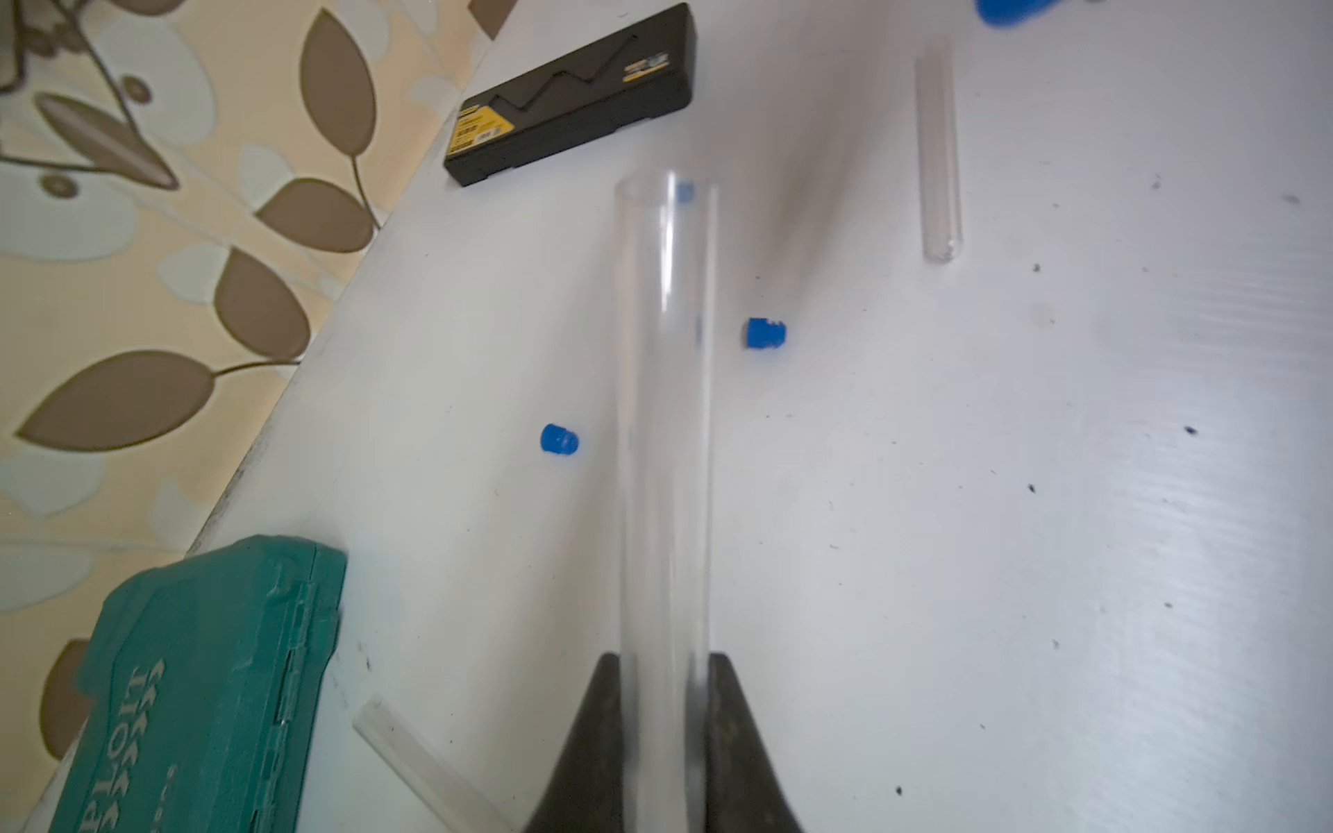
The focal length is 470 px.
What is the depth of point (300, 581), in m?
0.290
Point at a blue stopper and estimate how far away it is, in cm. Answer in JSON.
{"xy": [557, 438], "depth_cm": 28.2}
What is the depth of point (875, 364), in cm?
23.5
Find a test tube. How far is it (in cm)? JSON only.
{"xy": [659, 779], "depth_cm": 6.5}
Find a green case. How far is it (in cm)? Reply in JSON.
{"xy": [210, 649], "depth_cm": 27.1}
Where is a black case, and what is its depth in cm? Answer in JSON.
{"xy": [618, 82], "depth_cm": 37.4}
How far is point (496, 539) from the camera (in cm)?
28.7
